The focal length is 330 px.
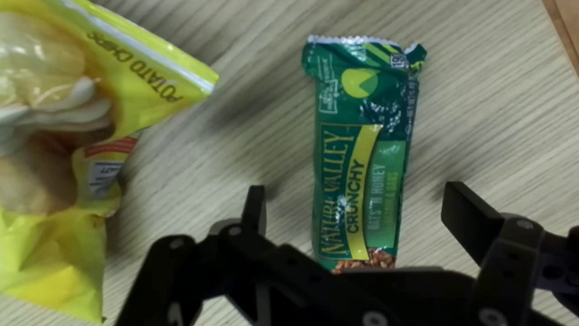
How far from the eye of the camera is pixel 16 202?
0.106 meters

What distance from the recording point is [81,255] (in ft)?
0.454

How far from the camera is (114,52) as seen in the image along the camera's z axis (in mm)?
106

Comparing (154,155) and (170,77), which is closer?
(170,77)

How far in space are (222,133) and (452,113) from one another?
113 millimetres

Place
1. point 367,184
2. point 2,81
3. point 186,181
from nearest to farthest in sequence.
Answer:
1. point 2,81
2. point 367,184
3. point 186,181

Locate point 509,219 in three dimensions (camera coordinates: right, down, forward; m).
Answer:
(0.078, 0.020, 0.119)

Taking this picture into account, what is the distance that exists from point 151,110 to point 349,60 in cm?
7.9

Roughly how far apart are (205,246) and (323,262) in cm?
6.9

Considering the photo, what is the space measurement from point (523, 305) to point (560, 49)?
138mm

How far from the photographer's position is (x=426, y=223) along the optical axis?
0.606 ft

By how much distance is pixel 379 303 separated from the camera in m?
0.074

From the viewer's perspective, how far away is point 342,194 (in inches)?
5.93

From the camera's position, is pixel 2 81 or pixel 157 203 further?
pixel 157 203

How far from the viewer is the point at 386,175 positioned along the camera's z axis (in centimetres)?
14.8

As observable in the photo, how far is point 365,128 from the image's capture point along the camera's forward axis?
0.461 feet

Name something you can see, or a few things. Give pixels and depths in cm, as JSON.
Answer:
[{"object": "oblong green glossy wrapper", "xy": [362, 159], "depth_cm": 14.5}, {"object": "puffed yellow bag", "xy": [77, 145], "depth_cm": 12.4}]

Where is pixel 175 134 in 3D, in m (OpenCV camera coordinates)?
(-0.057, -0.014, 0.162)
